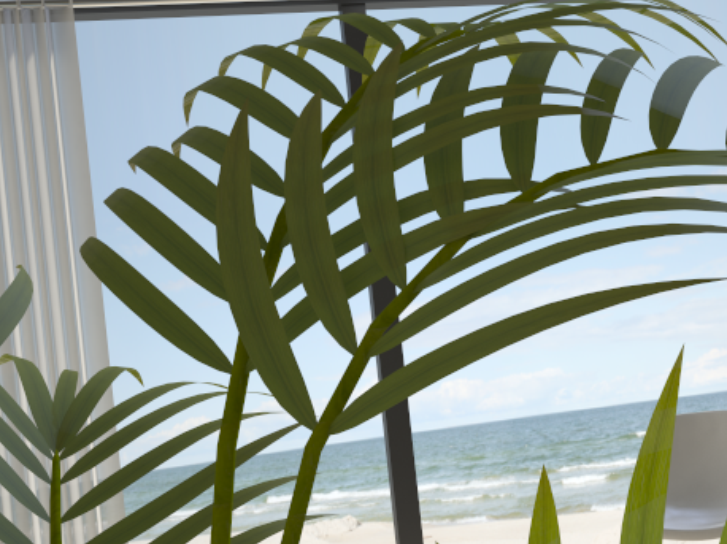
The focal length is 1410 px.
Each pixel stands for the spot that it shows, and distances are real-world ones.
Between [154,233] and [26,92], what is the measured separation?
3.51m

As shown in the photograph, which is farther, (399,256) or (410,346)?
(410,346)

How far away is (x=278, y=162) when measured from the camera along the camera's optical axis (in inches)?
581

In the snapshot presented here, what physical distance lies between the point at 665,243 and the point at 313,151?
47.4 ft

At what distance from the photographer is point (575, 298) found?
20.0 inches

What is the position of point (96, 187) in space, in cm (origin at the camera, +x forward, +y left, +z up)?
(1437, 266, 84)

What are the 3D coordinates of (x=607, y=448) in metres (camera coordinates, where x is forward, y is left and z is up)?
(14.68, -2.58, -1.86)

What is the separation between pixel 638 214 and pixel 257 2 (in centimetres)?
1094

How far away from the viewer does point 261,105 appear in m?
0.75

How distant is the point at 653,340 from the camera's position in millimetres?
14704

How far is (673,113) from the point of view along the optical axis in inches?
27.1

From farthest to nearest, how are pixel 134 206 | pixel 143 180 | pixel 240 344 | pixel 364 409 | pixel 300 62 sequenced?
1. pixel 143 180
2. pixel 300 62
3. pixel 134 206
4. pixel 240 344
5. pixel 364 409

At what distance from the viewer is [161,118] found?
1459 centimetres

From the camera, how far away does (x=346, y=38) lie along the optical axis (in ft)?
14.5

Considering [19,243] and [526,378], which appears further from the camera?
[526,378]

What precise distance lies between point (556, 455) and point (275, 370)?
14.4 metres

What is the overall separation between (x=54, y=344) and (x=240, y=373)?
3.48 m

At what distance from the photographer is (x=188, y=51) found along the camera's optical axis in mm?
14704

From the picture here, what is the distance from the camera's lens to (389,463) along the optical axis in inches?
171

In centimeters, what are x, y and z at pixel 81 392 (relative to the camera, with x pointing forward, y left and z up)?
(90, 18, -8)

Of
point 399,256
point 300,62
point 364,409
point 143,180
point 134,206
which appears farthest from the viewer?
point 143,180

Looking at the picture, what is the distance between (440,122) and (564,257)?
0.58 feet

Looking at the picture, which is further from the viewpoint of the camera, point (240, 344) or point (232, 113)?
point (232, 113)
